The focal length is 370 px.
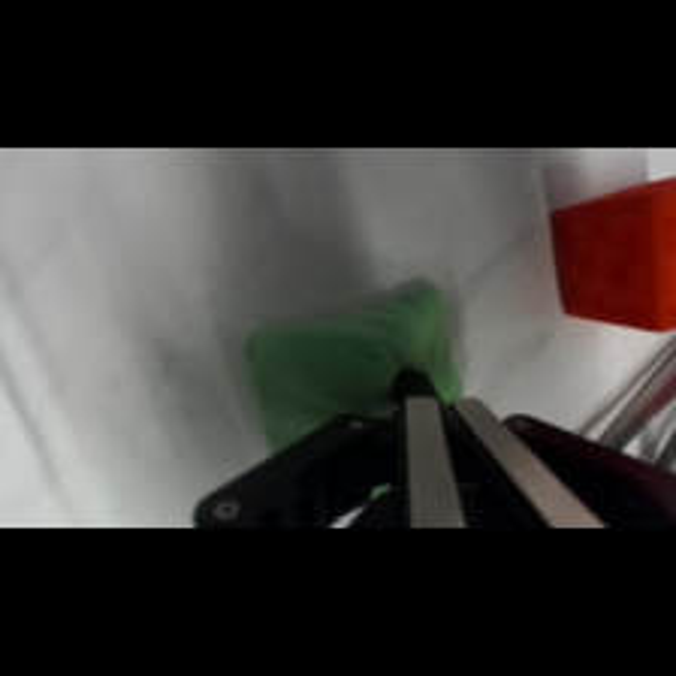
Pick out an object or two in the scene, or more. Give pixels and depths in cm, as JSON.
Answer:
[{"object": "green triangle", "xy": [339, 369], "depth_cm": 13.8}, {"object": "red block", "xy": [617, 255], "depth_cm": 15.3}, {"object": "thin metal rod", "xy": [641, 399], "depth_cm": 19.8}]

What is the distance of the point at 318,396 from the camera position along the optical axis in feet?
0.475

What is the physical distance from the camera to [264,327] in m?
0.172

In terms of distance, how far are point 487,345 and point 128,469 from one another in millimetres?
188

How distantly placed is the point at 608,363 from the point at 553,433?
0.132 m

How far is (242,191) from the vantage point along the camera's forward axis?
0.160 metres

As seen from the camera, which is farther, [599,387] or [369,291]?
[599,387]

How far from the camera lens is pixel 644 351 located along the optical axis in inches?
7.92

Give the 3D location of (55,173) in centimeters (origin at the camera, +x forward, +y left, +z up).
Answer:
(15.0, 11.6, 7.0)

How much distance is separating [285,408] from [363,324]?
5.0cm

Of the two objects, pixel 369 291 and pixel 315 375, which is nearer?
pixel 315 375

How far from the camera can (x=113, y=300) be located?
0.161 meters

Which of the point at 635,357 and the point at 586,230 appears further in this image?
the point at 635,357

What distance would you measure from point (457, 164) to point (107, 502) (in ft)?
0.761

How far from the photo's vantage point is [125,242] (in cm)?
15.7

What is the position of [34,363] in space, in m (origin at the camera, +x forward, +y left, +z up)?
(0.161, 0.135, -0.009)

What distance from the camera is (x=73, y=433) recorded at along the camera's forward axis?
0.554 feet

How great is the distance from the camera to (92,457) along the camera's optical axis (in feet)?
0.564
